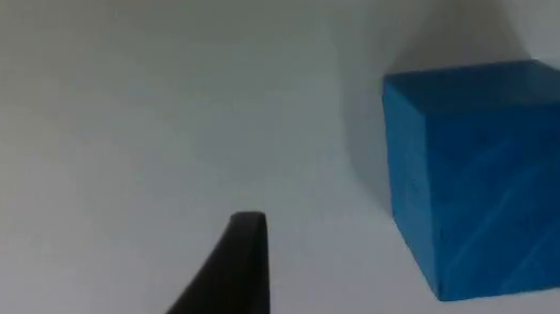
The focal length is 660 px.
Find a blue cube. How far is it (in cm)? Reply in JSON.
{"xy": [504, 157], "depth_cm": 15.5}
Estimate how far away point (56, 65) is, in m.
0.195
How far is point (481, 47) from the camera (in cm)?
19.8
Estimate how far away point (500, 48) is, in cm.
19.9
